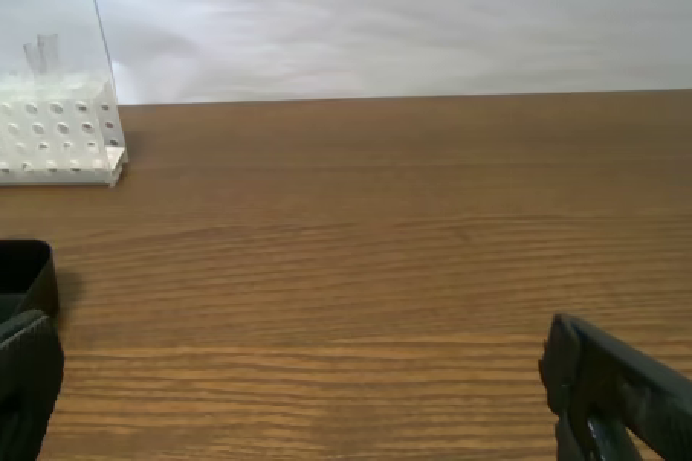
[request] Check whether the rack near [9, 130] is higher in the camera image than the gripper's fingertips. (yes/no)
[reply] yes
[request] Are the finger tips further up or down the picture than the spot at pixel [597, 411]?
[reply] up
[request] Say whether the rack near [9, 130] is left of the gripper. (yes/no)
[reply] yes
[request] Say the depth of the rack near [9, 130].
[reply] around 43.4 cm
